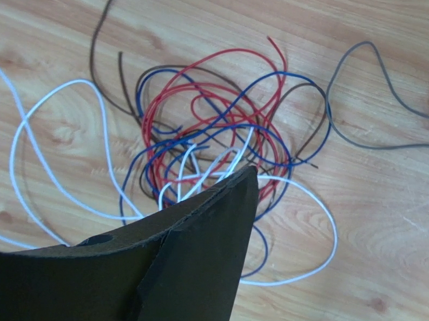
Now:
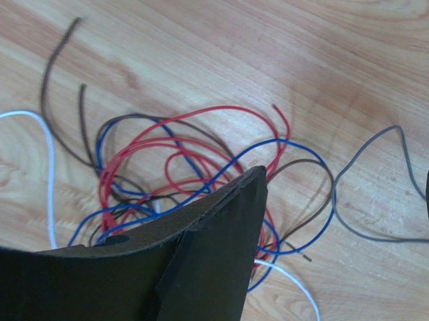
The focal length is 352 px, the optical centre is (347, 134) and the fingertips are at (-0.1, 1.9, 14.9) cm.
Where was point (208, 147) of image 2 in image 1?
[222, 88]
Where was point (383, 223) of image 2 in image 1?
[375, 134]
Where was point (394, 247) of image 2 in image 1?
[388, 155]
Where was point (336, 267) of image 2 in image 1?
[341, 179]
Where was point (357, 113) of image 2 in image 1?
[338, 43]
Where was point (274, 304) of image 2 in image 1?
[295, 219]
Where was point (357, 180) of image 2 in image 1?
[347, 99]
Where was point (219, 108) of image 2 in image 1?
[226, 52]
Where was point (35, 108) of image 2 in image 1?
[87, 77]
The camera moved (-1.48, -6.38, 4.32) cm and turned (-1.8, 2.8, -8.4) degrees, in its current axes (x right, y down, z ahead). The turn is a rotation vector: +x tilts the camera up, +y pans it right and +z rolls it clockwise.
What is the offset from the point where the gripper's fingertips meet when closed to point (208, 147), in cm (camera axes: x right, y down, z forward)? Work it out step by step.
Match in image 1: (222, 88)
Lens distortion: small
Without the rotation = (222, 88) rotated by (1.8, -2.8, 8.4) degrees = (211, 56)
Parallax in y = 56 - 147 = -91 px
Pixels from centre = 56 - 134 = -78 px
Depth = (focal length * move down - pixels from centre * move ahead) / parallax = (352 * (-6.38) - (-78) * 4.32) / (-91) = (-2245.76 - (-336.96)) / (-91) = -1908.8 / (-91) = 21.0 cm
Right of the camera = (x - centre x) * depth / focal length = (208 - 347) * 21.0 / 352 = -8.3 cm
Down from the camera = (y - centre y) * depth / focal length = (147 - 134) * 21.0 / 352 = 0.8 cm
From the fingertips = (right, down, depth) - fingertips = (-8.3, 0.8, 21.0) - (-0.1, 1.9, 14.9) = (-8.2, -1.1, 6.1) cm
Between the fingers? no
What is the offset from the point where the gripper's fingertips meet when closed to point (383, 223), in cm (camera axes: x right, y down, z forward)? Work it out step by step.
Match in image 1: (375, 134)
Lens distortion: small
Without the rotation = (375, 134) rotated by (1.8, -2.8, 8.4) degrees = (358, 126)
Parallax in y = 126 - 223 = -97 px
Pixels from centre = 126 - 134 = -8 px
Depth = (focal length * move down - pixels from centre * move ahead) / parallax = (352 * (-6.38) - (-8) * 4.32) / (-97) = (-2245.76 - (-34.56)) / (-97) = -2211.2 / (-97) = 22.8 cm
Right of the camera = (x - centre x) * depth / focal length = (383 - 347) * 22.8 / 352 = 2.3 cm
Down from the camera = (y - centre y) * depth / focal length = (223 - 134) * 22.8 / 352 = 5.8 cm
From the fingertips = (right, down, depth) - fingertips = (2.3, 5.8, 22.8) - (-0.1, 1.9, 14.9) = (2.4, 3.9, 7.9) cm
Between the fingers? no
